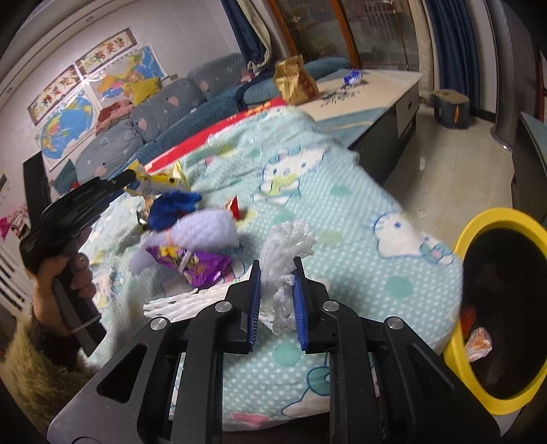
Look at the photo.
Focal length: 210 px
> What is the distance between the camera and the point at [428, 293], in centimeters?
I'd estimate 12.3 centimetres.
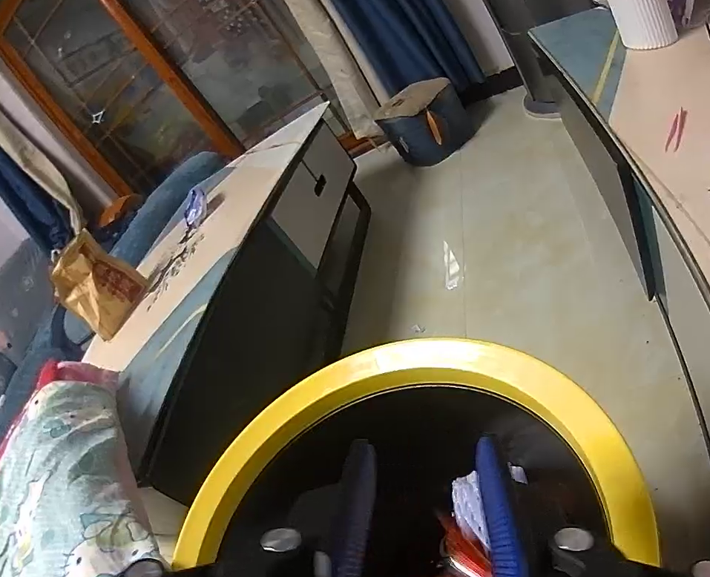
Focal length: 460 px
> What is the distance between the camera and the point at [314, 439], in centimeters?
I'd estimate 28.8 centimetres.
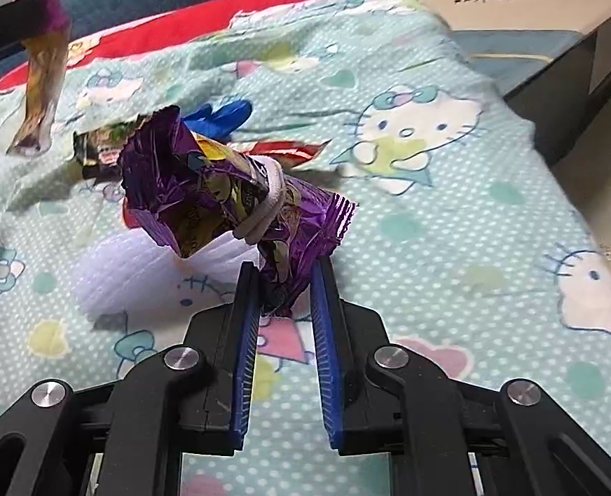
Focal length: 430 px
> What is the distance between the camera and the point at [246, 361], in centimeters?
I'd estimate 8.6 centimetres.
